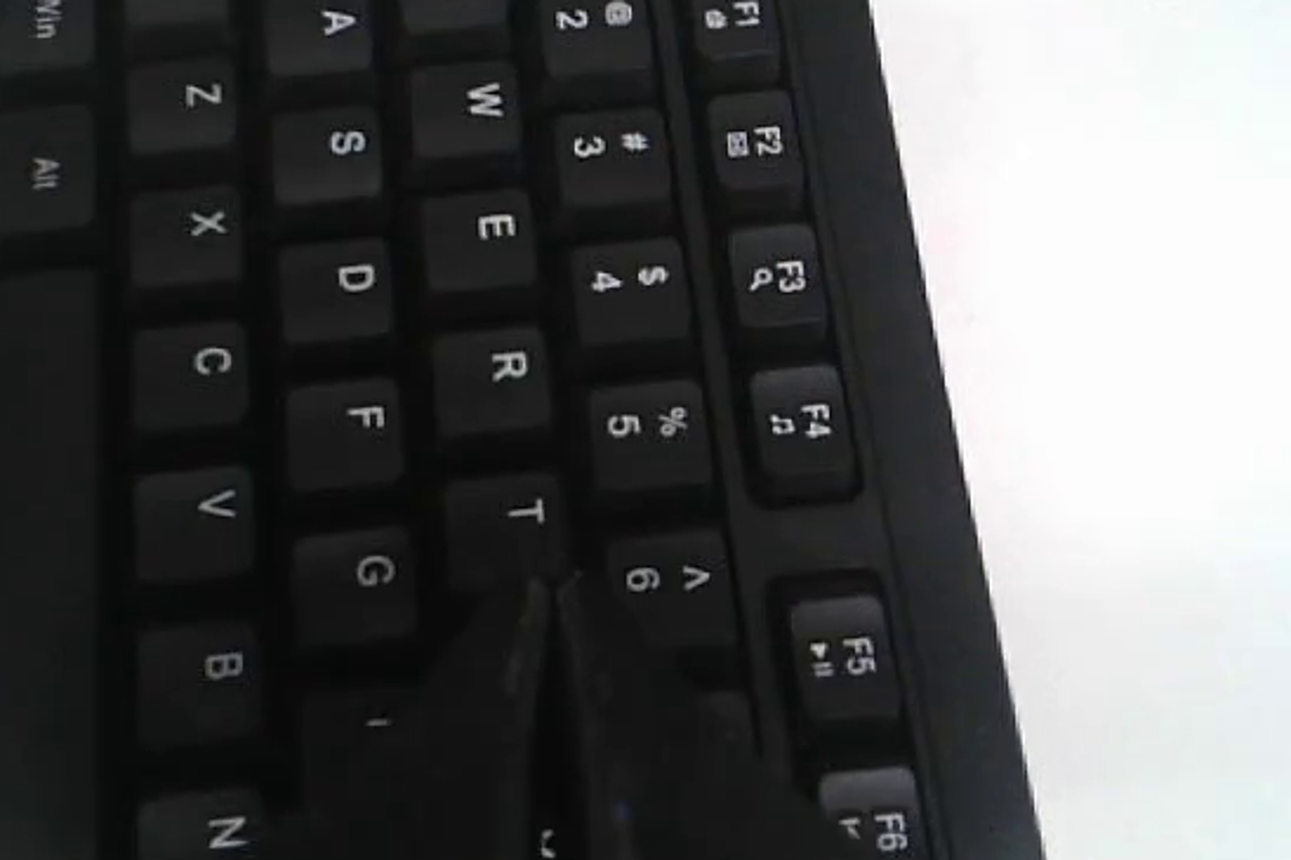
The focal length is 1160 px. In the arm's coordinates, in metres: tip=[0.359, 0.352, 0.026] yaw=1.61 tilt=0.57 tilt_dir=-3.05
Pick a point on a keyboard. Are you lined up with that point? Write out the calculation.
Keyboard: at (361, 253)
Spot straight below the gripper: (549, 712)
Offset right in the picture ~ -0.026 m
Offset up in the picture ~ 0.057 m
Picture right, in the arm's axes = (cos(yaw), sin(yaw)) = (cos(1.61), sin(1.61)) = (-0.039, 0.999)
Picture up, in the arm's axes = (-sin(yaw), cos(yaw)) = (-0.999, -0.039)
Move = offset right * picture right + offset up * picture up = -0.026 * (-0.039, 0.999) + 0.057 * (-0.999, -0.039) = (-0.056, -0.028) m
Target = tip + move = (0.359, 0.352) + (-0.056, -0.028) = (0.303, 0.324) m
Distance to move = sqrt((-0.056)**2 + (-0.028)**2) = 0.063 m
Lined up (within 0.02 m)? 0.063 >= 0.02, so no
